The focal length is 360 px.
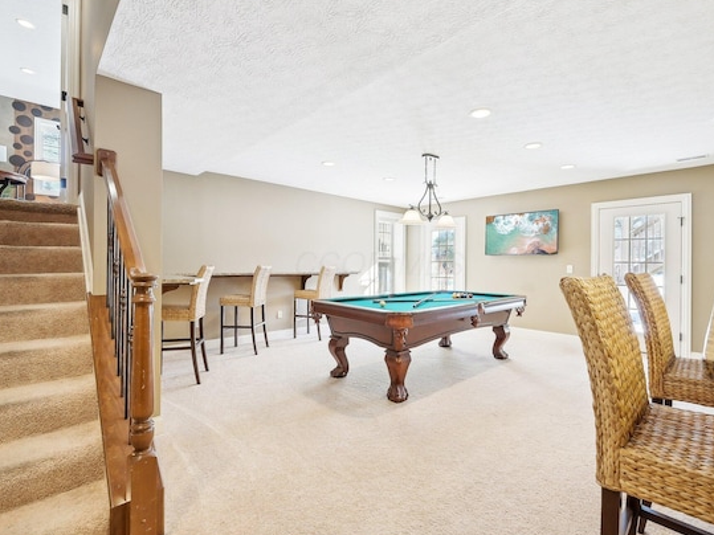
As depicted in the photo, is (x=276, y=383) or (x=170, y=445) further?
(x=276, y=383)

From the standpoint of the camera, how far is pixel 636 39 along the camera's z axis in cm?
193

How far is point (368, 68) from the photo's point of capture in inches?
87.8

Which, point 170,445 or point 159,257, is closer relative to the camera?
point 170,445

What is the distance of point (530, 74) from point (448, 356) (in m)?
3.03

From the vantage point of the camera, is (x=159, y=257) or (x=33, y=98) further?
(x=33, y=98)

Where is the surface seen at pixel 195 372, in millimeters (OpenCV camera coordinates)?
(-1445, 946, 3395)

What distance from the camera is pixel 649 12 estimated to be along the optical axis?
172cm

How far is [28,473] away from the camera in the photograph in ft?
4.77

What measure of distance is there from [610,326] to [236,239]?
5.10 metres

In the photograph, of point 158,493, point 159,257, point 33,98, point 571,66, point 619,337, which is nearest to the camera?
point 619,337

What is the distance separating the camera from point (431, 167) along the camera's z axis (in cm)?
476

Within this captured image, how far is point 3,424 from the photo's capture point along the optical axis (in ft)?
5.25

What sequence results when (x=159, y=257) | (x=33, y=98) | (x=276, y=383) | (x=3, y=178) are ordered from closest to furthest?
(x=159, y=257)
(x=276, y=383)
(x=3, y=178)
(x=33, y=98)

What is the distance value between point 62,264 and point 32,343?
27.8 inches

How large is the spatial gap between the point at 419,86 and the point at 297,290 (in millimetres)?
3801

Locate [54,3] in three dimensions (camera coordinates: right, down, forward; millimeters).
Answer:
(-2928, -2577, 3704)

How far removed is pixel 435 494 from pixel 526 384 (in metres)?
1.96

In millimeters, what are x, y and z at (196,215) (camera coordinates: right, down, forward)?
(-2176, -721, 5121)

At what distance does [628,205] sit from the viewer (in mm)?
4874

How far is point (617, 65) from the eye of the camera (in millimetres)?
2202

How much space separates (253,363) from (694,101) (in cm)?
462

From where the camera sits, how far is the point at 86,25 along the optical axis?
293 centimetres
